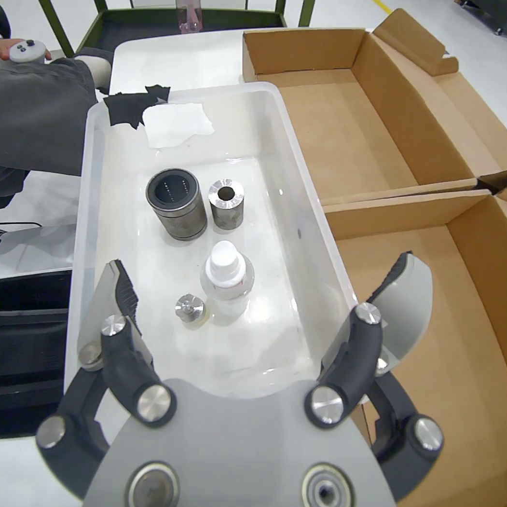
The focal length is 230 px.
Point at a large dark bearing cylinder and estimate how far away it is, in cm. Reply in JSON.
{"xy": [172, 204], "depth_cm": 21.9}
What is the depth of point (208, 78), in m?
0.399
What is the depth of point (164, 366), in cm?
22.7
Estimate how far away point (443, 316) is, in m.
0.254
